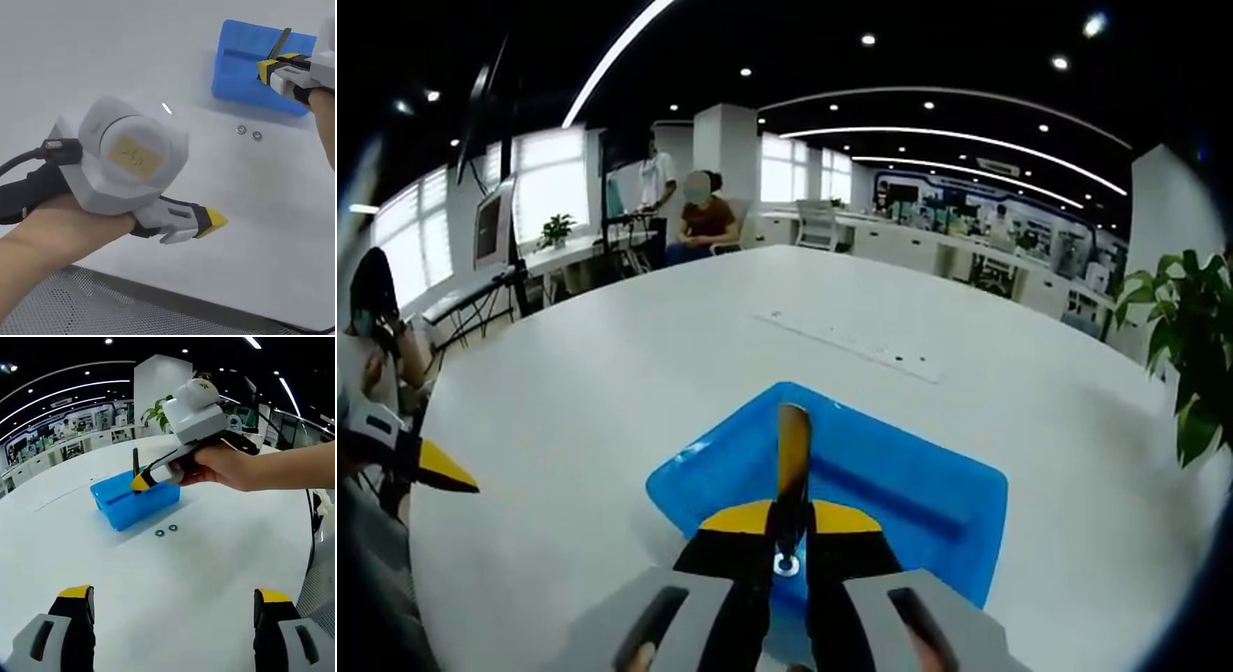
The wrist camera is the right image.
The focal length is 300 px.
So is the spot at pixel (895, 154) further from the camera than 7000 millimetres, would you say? No
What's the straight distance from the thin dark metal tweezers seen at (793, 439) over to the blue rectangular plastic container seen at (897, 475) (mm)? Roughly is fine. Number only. 117
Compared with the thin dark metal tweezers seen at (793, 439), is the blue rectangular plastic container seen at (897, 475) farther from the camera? Yes
